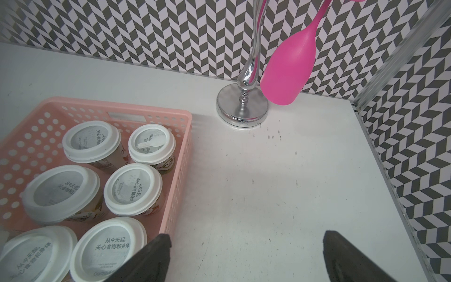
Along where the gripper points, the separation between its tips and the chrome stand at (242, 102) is 37 cm.
